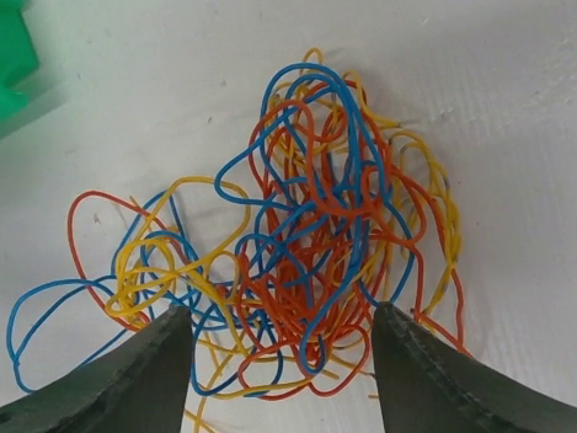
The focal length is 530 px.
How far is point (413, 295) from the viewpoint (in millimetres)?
209

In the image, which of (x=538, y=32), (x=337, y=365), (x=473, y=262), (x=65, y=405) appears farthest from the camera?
(x=337, y=365)

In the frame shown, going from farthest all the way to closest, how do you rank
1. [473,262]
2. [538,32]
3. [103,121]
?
[103,121] → [473,262] → [538,32]

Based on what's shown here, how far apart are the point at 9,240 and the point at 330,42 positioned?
218 millimetres

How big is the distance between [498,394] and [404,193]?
12.8cm

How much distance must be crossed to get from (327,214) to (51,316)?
19.1 cm

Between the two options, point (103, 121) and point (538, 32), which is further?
point (103, 121)

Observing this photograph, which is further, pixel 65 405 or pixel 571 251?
pixel 571 251

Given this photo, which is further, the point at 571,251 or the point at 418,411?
the point at 571,251

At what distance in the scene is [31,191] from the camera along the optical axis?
289 mm

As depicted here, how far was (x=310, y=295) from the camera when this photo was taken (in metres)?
0.21

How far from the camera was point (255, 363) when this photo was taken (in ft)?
0.80

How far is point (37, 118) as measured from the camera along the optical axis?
0.28 meters

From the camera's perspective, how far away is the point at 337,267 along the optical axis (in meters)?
0.20

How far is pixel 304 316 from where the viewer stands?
0.21 metres

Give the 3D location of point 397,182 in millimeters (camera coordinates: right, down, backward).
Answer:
(41, -13, -202)

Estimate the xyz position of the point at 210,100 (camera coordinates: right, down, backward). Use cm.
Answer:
(-3.4, -5.1, -23.4)

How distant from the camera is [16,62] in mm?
253

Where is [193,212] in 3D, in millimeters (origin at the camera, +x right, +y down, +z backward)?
(-45, -2, -247)

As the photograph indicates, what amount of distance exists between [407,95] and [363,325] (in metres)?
0.09

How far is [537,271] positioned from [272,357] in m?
0.12

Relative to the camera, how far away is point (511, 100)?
0.18 meters

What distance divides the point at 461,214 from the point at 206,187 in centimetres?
11.2
